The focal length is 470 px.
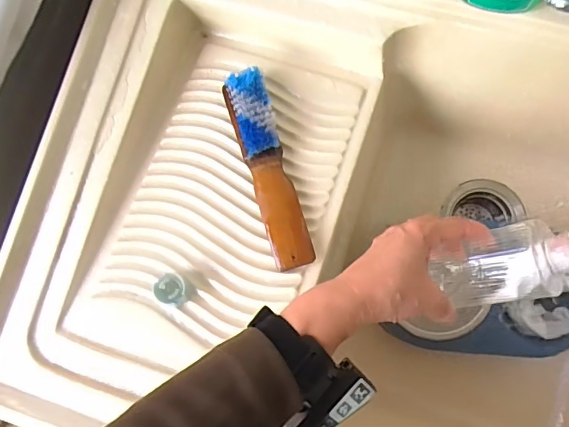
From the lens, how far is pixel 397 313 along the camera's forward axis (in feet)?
1.126

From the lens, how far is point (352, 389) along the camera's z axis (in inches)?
13.53

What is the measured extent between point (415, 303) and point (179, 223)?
0.243 metres

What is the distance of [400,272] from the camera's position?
34.5 centimetres

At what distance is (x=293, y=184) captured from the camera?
46.7 centimetres

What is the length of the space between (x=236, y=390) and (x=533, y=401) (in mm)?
490

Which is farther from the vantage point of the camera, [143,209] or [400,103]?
[400,103]

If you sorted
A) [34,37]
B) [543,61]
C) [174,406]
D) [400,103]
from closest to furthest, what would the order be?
[174,406] → [543,61] → [34,37] → [400,103]

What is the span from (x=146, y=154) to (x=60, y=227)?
0.380 ft

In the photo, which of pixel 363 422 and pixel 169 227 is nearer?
pixel 169 227

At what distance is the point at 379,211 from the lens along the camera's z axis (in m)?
0.620

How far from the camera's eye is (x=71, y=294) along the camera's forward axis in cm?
45.5

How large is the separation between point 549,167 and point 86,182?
0.554 m

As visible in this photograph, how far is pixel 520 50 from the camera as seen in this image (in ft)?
1.467

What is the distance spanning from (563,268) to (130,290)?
14.46 inches

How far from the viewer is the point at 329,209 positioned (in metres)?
0.466

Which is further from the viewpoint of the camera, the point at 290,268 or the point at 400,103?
the point at 400,103

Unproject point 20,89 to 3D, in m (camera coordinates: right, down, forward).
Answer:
(-0.277, -0.131, 0.500)

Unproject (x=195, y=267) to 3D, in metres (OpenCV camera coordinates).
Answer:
(-0.086, 0.052, 0.457)

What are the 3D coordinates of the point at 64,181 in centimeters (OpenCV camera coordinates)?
(-21.1, -3.0, 45.6)

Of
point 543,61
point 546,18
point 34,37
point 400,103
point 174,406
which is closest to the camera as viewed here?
point 174,406

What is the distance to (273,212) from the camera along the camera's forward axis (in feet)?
1.487

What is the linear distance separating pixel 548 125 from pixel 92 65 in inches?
19.82
